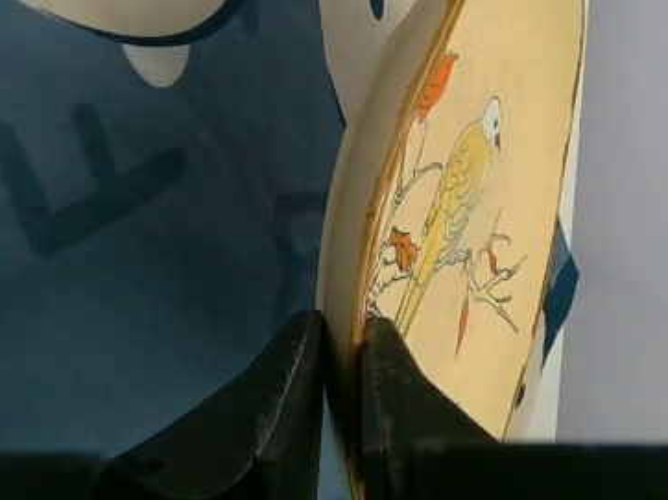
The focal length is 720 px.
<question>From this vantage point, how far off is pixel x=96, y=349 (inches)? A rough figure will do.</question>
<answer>8</answer>
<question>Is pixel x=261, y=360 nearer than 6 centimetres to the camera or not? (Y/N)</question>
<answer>N</answer>
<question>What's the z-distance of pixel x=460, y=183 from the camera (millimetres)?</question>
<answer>213</answer>
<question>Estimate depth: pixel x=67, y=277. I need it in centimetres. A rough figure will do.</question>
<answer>20</answer>
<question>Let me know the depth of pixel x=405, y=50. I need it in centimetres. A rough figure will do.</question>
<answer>13</answer>
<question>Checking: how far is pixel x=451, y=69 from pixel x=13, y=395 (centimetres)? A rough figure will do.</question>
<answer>14</answer>
